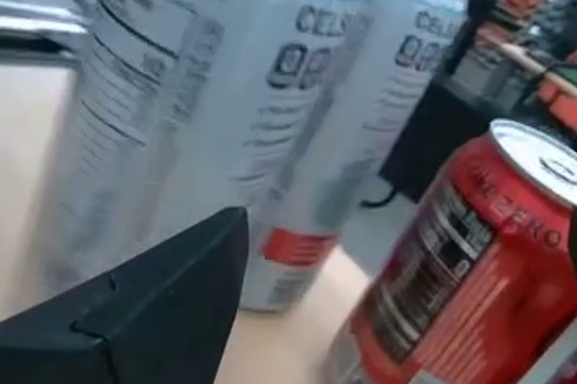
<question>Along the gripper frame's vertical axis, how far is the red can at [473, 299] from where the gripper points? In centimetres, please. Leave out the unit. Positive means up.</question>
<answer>-5</answer>
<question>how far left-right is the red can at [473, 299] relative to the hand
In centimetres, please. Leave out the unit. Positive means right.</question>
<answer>2</answer>
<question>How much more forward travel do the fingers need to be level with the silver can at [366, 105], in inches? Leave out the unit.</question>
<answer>3</answer>
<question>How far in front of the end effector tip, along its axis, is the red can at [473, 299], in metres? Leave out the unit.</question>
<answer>0.04</answer>
